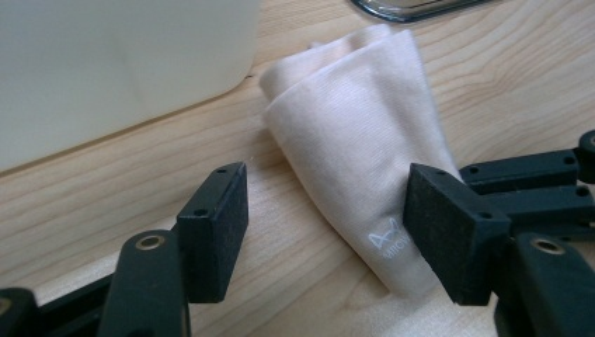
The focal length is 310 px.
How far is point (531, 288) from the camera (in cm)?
5.1
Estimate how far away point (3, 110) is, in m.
0.084
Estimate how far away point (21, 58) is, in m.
0.075
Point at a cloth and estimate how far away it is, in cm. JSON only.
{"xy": [352, 121], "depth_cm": 9.1}
